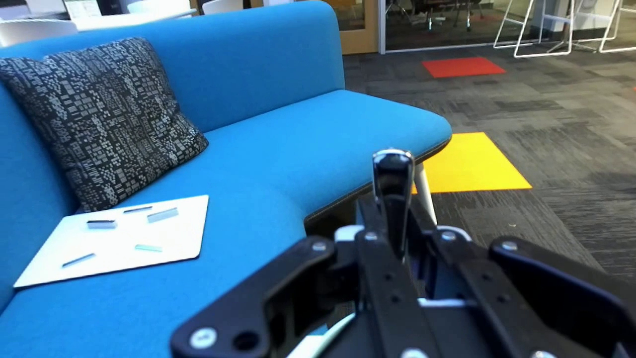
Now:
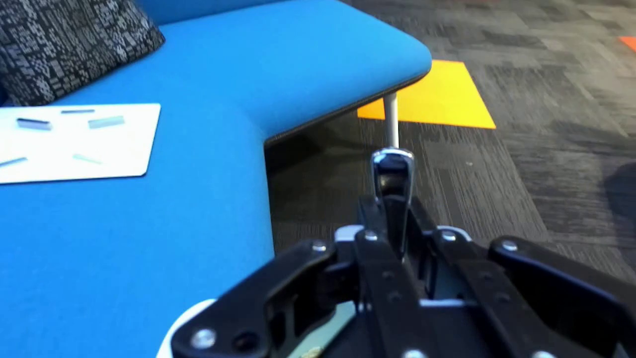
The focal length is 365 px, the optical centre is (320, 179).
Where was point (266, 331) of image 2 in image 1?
on the gripper
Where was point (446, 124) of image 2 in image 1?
[479, 190]
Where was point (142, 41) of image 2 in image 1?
[190, 146]
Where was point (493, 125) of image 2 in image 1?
[528, 185]
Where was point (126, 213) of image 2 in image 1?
[184, 292]
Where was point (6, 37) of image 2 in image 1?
[82, 153]
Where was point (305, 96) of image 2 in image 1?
[337, 174]
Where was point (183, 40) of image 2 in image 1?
[224, 141]
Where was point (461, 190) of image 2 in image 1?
hidden
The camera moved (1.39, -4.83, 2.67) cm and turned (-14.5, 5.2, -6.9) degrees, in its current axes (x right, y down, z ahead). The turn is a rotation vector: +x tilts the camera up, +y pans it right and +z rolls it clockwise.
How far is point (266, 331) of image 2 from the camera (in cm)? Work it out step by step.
Same point in image 1: it moves with the camera, so can't triangulate
Depth ≈ 8.6 cm
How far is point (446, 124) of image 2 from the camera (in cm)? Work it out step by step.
Same point in image 1: (479, 190)
Lens distortion: small
With the camera's turn undone = (479, 190) rotated by (14.5, -5.2, 6.9) degrees = (446, 115)
Parallax in y = 115 − 124 = -9 px, too small to triangulate
Depth ≈ 160.3 cm
